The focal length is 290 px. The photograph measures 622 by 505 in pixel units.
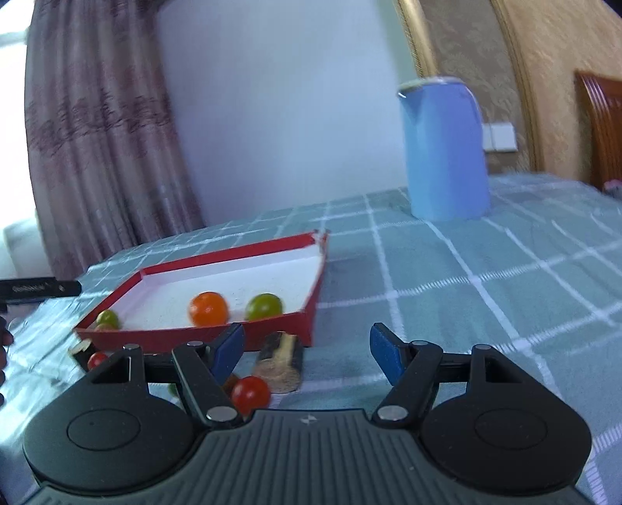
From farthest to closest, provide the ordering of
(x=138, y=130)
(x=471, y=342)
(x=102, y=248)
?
1. (x=138, y=130)
2. (x=102, y=248)
3. (x=471, y=342)

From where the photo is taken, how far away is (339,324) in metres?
0.252

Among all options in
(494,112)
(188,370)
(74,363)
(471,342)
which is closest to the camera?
(188,370)

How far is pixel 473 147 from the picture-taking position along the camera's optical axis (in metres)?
0.380

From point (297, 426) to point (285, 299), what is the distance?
0.854 feet

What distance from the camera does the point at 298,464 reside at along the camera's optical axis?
0.043 metres

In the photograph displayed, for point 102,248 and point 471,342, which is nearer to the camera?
point 471,342

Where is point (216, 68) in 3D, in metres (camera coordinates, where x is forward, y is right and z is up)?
(1.130, -0.437, 0.917)

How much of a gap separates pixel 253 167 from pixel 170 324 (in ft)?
3.606

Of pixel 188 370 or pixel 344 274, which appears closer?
pixel 188 370

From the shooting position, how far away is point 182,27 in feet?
3.527

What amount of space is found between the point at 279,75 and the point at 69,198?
102.5cm

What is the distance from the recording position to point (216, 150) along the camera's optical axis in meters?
1.321

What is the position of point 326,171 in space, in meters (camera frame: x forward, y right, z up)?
(1.171, 0.079, 0.362)

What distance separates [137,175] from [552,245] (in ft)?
4.749

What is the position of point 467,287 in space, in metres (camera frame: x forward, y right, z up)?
(0.249, 0.154, -0.027)

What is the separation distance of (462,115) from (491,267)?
0.253 m

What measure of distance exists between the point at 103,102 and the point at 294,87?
87.5 centimetres

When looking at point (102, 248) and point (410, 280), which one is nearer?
point (410, 280)

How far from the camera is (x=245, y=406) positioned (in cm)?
16.4

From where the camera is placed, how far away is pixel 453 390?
135mm

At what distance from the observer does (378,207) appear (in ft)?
1.898

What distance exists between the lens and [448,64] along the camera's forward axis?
2.376 ft
